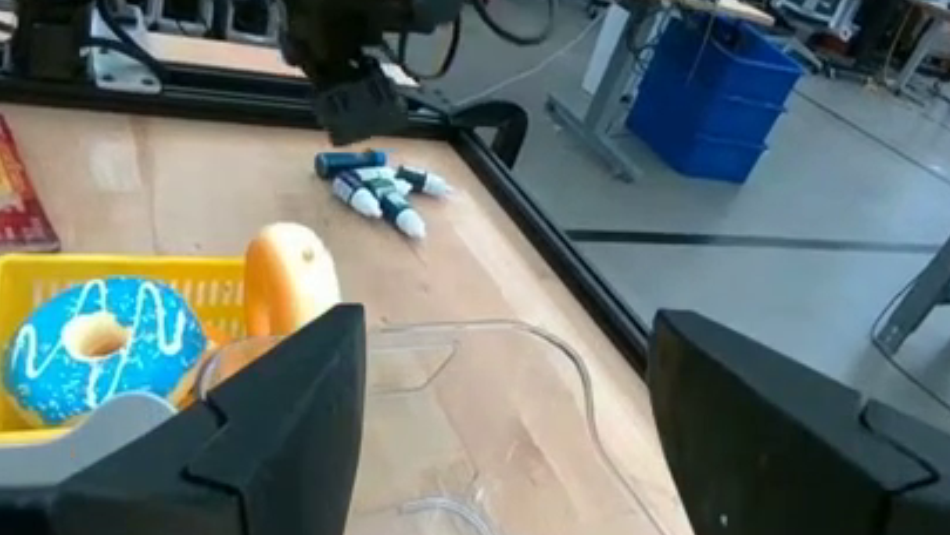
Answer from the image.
Looking through the camera, the blue-iced donut seen at 111,341 is about 33.0 cm away.
The left/right gap between the gripper fingers and the blue-iced donut seen at 111,341 measures 15.1 cm to the left.
